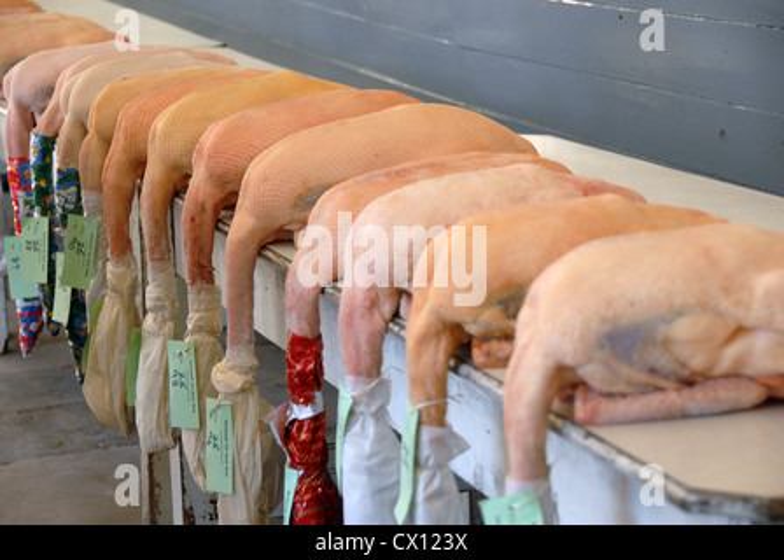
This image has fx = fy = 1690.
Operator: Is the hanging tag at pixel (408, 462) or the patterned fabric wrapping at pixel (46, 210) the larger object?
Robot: patterned fabric wrapping
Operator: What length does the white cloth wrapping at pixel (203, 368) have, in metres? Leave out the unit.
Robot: 0.25
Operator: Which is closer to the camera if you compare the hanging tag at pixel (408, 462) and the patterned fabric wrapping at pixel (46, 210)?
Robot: hanging tag
